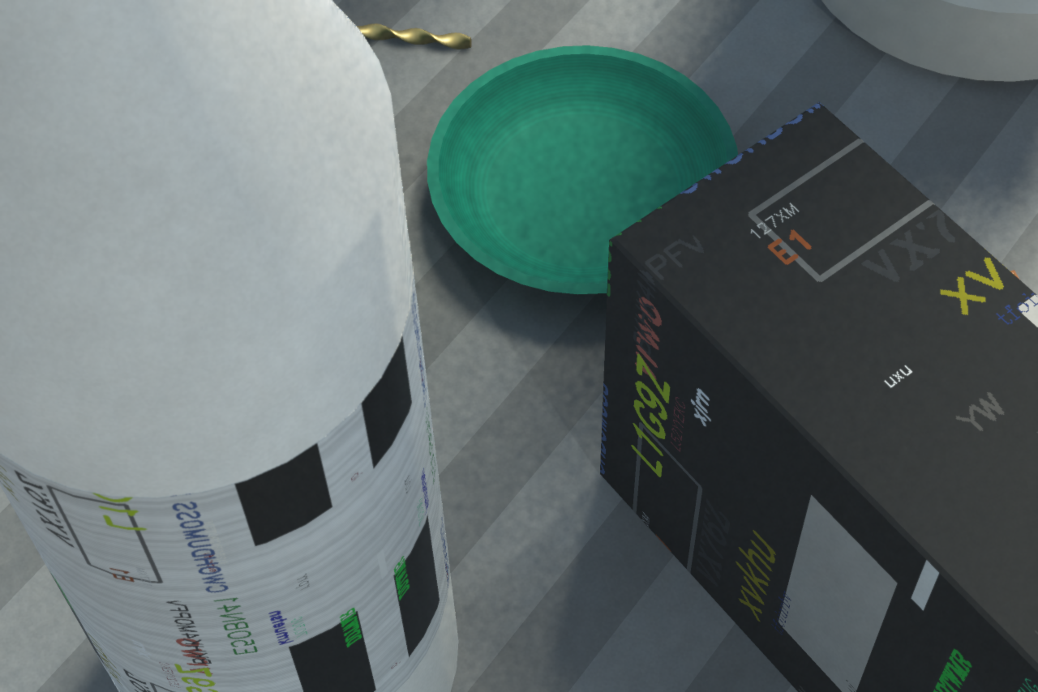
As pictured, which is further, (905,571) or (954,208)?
(954,208)

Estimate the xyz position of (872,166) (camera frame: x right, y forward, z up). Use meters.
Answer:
(0.070, 0.358, 0.036)

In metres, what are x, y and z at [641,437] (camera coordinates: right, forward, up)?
(0.027, 0.397, -0.020)

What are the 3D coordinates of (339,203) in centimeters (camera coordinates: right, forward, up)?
(-2.4, 24.1, 1.9)

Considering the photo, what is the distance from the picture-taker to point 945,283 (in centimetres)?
34.3

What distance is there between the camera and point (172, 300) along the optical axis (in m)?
0.230

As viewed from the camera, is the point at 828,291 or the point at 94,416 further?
the point at 828,291

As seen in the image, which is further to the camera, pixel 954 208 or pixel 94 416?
pixel 954 208

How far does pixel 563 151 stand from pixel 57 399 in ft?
0.847

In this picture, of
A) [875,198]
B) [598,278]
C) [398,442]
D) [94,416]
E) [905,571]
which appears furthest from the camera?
[598,278]

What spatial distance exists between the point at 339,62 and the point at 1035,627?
6.09 inches

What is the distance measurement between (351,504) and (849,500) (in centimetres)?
9.4

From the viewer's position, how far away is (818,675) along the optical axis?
38.7cm

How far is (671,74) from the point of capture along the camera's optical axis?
48.1cm

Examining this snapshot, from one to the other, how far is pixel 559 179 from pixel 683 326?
0.140m

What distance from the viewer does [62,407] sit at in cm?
24.4

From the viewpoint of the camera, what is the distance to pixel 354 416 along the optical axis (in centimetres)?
27.3

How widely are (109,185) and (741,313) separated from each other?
0.153 meters

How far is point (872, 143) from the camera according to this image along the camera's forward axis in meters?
0.486

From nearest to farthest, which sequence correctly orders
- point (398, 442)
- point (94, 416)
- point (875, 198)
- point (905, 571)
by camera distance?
point (94, 416)
point (398, 442)
point (905, 571)
point (875, 198)

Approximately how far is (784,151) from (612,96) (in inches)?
5.24

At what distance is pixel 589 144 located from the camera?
0.483 metres

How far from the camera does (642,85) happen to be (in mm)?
485
